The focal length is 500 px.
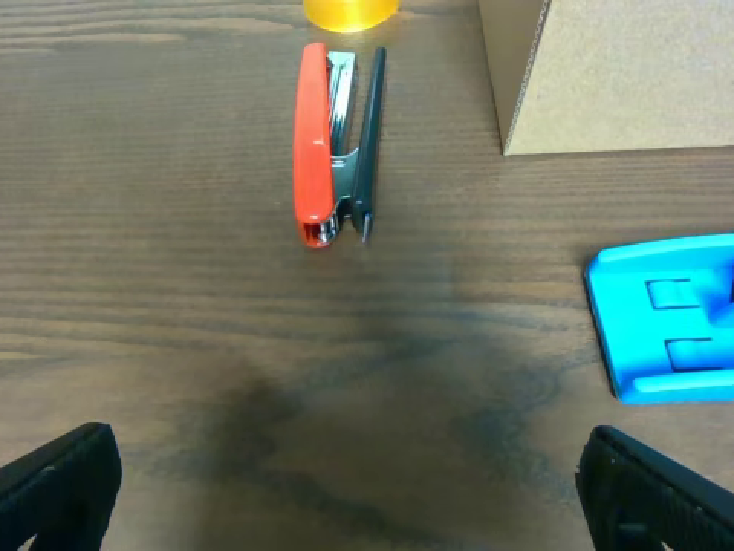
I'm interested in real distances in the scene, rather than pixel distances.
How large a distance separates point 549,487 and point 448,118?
0.159m

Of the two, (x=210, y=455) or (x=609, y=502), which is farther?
(x=210, y=455)

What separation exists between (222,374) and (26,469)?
11.1cm

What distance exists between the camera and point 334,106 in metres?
0.228

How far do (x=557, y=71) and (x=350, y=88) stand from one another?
0.096 m

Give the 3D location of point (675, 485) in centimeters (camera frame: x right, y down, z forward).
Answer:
(4.4, 3.0, 7.2)

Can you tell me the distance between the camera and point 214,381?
0.591ft

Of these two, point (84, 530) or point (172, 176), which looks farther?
point (172, 176)

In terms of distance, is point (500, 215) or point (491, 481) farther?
point (500, 215)

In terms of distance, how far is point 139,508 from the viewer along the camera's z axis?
162 millimetres

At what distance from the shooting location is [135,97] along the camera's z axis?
0.248m

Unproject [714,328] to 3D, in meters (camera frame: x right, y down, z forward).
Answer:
(0.118, 0.018, 0.173)

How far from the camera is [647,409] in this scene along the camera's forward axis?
0.171 metres

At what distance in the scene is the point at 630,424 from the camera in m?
0.169

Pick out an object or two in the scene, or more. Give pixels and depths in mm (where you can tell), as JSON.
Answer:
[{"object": "yellow tape roll", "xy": [349, 13]}, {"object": "red stapler", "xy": [315, 146], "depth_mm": 197}, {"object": "box wall", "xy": [661, 77], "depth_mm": 182}]

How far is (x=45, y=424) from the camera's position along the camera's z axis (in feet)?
0.575

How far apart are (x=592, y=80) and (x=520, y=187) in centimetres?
4.8

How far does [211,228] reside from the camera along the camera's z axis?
21.0 centimetres
